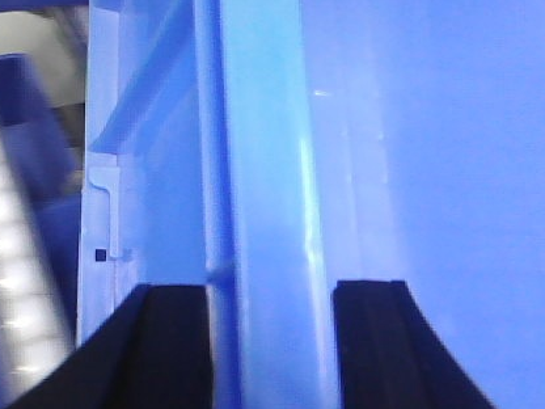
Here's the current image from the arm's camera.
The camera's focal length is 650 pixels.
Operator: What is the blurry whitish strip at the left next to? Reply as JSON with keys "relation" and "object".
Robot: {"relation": "next to", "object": "blue bin"}
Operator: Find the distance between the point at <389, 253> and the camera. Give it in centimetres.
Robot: 29.7 centimetres
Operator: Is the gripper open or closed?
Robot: Partly open, around the blue rim
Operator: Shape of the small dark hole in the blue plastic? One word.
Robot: square
